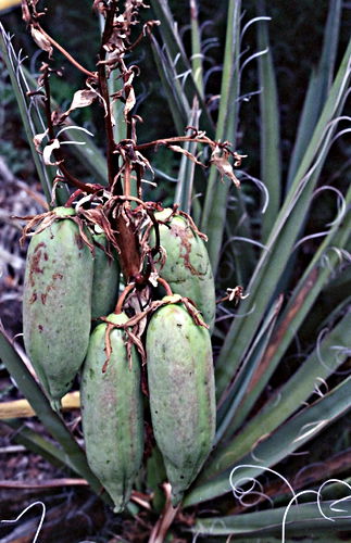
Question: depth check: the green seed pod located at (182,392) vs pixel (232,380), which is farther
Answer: Pixel (232,380) is farther.

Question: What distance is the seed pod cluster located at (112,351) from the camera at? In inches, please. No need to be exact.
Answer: Approximately 29 inches.

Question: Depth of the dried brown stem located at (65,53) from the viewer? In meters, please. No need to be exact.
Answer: Around 0.76 meters.

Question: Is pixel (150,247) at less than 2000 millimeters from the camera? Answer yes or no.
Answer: yes

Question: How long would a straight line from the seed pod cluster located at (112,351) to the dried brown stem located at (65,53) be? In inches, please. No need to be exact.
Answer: Looks like 8 inches.

